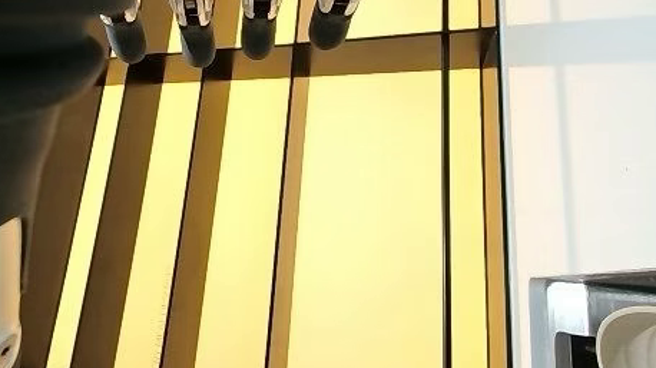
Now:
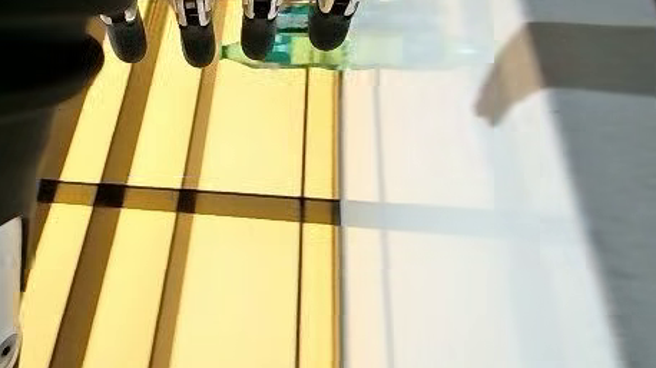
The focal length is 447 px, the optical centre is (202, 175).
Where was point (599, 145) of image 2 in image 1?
out of view
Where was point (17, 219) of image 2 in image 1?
on the gripper
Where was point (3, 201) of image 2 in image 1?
on the gripper
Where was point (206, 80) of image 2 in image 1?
out of view
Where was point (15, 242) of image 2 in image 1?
on the gripper
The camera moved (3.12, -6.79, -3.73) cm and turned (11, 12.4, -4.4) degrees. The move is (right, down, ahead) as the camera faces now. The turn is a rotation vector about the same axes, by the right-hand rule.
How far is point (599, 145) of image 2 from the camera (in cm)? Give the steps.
Same point in image 1: out of view, so can't triangulate
Depth ≈ 13.1 cm
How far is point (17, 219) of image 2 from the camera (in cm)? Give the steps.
Same point in image 1: it moves with the camera, so can't triangulate
Depth ≈ 6.8 cm
